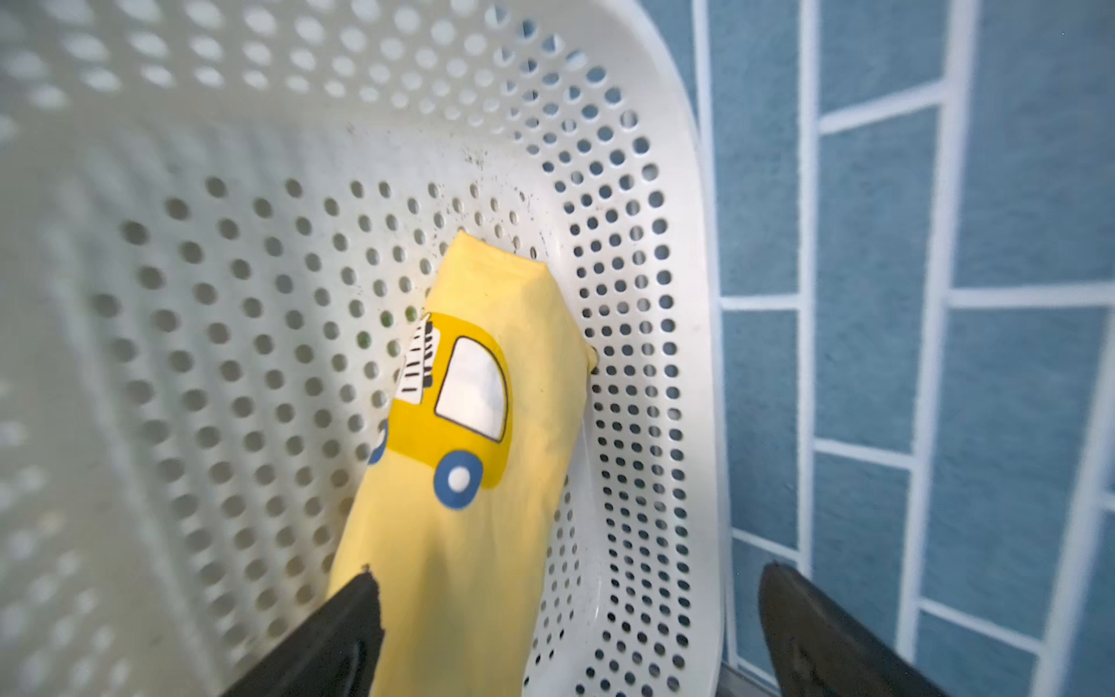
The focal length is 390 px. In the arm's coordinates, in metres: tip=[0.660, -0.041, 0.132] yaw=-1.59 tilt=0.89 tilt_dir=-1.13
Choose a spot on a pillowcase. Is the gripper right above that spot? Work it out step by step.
Pillowcase: pixel (471, 452)
Spot straight below the gripper: (424, 495)
Gap right in the picture ≈ 0.018 m
Gap up in the picture ≈ 0.010 m
Picture right, in the arm's axes = (cos(yaw), sin(yaw)) = (cos(-1.59), sin(-1.59)) = (-0.019, -1.000)
Picture up, in the arm's axes = (-sin(yaw), cos(yaw)) = (1.000, -0.019)
Move = gap right · picture right + gap up · picture up = 0.018 · (-0.019, -1.000) + 0.010 · (1.000, -0.019) = (0.010, -0.018) m
Goal = tip + move = (0.660, -0.041) + (0.010, -0.018) = (0.670, -0.059) m
Distance to move = √(0.010² + (-0.018)²) = 0.021 m
Lined up (within 0.02 m)? 0.021 ≥ 0.02, so no
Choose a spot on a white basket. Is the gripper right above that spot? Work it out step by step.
White basket: pixel (693, 240)
Spot straight below the gripper: (424, 495)
Gap right in the picture ≈ 0.113 m
Gap up in the picture ≈ 0.091 m
Picture right, in the arm's axes = (cos(yaw), sin(yaw)) = (cos(-1.59), sin(-1.59)) = (-0.019, -1.000)
Picture up, in the arm's axes = (-sin(yaw), cos(yaw)) = (1.000, -0.019)
Move = gap right · picture right + gap up · picture up = 0.113 · (-0.019, -1.000) + 0.091 · (1.000, -0.019) = (0.089, -0.115) m
Goal = tip + move = (0.660, -0.041) + (0.089, -0.115) = (0.749, -0.156) m
Distance to move = √(0.089² + (-0.115)²) = 0.145 m
Lined up (within 0.02 m)? 0.145 ≥ 0.02, so no
